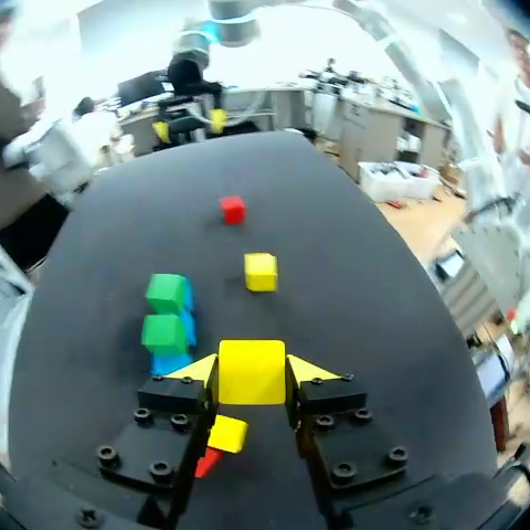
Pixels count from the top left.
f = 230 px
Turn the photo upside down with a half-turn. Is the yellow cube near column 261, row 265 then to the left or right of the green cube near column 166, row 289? left
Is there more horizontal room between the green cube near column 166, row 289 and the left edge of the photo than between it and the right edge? no
